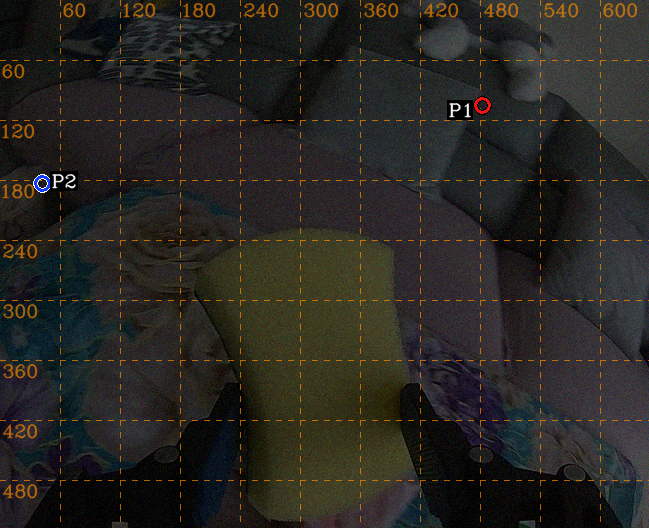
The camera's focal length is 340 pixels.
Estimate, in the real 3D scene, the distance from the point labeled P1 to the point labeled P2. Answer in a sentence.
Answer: That's roughly 122.0 cm.
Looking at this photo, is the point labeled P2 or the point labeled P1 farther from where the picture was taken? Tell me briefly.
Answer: The point labeled P1.
